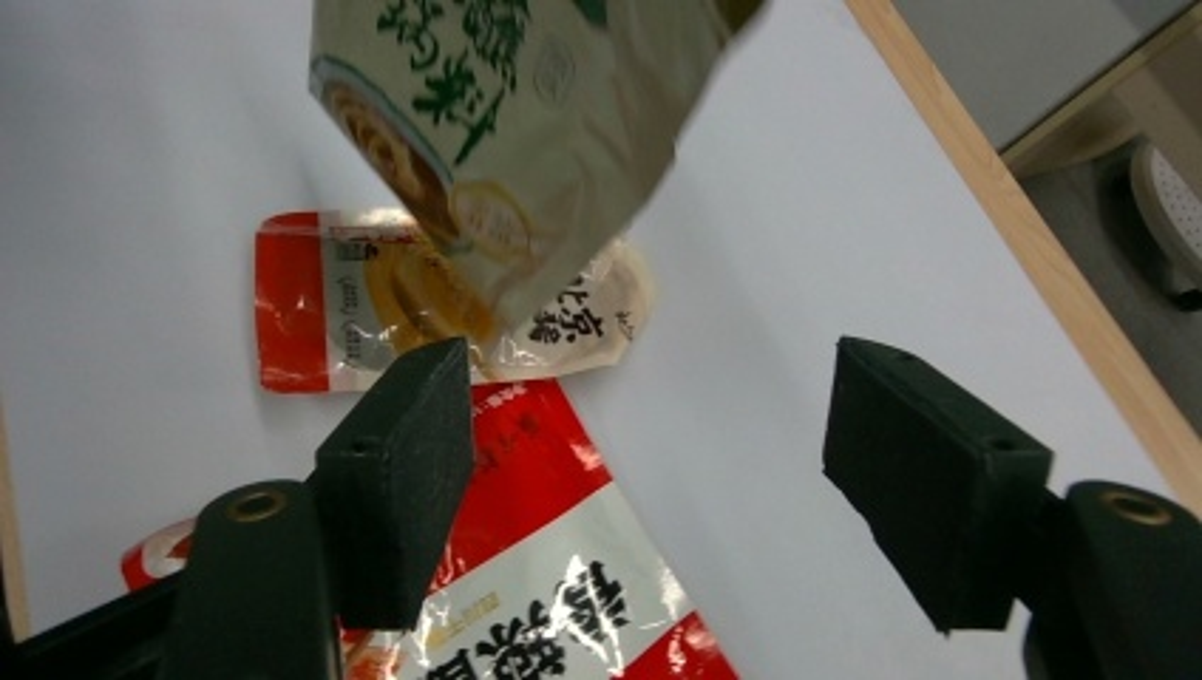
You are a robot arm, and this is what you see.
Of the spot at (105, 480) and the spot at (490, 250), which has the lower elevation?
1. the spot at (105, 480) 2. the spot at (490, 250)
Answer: 1.
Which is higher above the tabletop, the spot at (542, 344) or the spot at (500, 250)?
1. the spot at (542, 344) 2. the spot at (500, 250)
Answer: 2.
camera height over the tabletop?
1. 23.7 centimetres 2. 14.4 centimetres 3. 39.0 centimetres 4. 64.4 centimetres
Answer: 1.
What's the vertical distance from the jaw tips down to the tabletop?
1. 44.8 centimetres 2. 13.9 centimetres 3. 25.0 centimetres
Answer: 2.
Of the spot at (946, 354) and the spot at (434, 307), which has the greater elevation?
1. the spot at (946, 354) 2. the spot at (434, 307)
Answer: 2.
